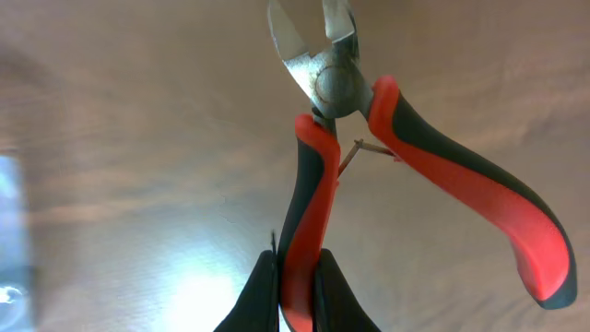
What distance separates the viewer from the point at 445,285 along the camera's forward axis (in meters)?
0.281

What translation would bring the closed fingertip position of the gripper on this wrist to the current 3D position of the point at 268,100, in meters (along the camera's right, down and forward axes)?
(-0.020, -0.092, 0.168)

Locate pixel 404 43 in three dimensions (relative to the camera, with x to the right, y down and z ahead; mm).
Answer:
(99, -107, 264)

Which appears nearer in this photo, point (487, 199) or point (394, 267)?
point (487, 199)

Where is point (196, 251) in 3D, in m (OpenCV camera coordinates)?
(-0.086, 0.078, 0.270)

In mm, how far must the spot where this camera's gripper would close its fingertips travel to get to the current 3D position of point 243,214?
180

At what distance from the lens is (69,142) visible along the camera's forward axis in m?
0.260

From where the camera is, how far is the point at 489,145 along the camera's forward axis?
0.273 metres

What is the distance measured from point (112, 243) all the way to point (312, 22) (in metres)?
0.264

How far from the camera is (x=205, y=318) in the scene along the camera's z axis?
27.5cm

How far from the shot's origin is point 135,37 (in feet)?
0.839

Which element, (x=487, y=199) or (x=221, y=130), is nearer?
(x=487, y=199)

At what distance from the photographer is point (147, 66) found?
10.15 inches

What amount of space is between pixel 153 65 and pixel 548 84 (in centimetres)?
35.5

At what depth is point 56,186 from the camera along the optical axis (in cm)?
26.2

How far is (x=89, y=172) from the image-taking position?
0.262 metres

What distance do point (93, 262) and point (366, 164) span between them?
0.261m

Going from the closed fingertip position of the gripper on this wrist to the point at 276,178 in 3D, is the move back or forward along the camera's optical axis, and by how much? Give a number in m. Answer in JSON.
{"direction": "forward", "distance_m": 0.173}

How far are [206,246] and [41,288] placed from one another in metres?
0.153

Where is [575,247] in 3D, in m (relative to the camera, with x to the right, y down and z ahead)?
(0.270, 0.079, 0.283)

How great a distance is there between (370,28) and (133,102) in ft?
0.714

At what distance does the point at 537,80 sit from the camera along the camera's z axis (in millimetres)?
271

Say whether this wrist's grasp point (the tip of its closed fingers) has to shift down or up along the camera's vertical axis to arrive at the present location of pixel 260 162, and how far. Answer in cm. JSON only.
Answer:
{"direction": "up", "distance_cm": 3.7}

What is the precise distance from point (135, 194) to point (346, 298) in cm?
25.2
